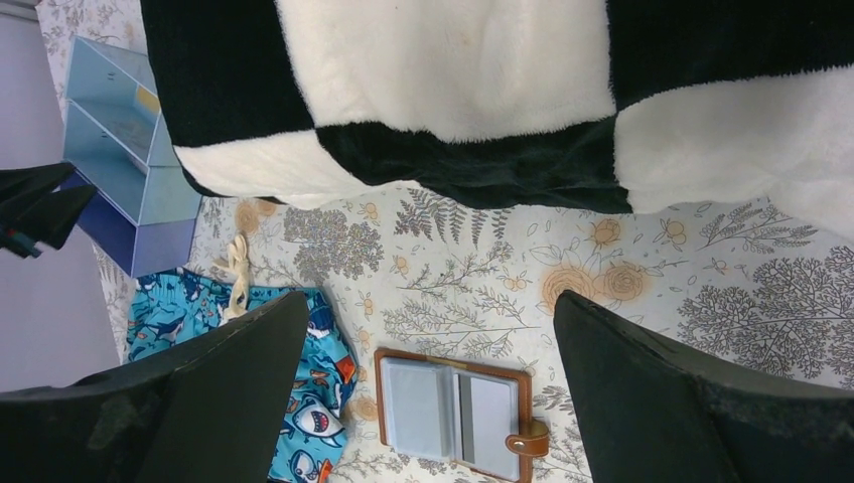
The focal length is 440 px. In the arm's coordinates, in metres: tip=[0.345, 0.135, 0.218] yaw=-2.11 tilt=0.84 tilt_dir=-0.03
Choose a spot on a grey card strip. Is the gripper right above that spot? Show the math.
Grey card strip: at (466, 422)
Where the gripper would land: (566, 229)
Gap right in the picture ≈ -0.078 m
Gap up in the picture ≈ -0.179 m
Picture right, in the arm's axes = (cos(yaw), sin(yaw)) = (cos(-2.11), sin(-2.11)) = (-0.513, -0.858)
Picture up, in the arm's axes = (-sin(yaw), cos(yaw)) = (0.858, -0.513)
Move = gap right × picture right + gap up × picture up = -0.078 × (-0.513, -0.858) + (-0.179) × (0.858, -0.513) = (-0.114, 0.159) m
Goal = tip + move = (0.345, 0.135) + (-0.114, 0.159) = (0.231, 0.294) m
Distance to move = √((-0.114)² + 0.159²) = 0.196 m
Lined up (within 0.02 m)? 0.196 ≥ 0.02, so no
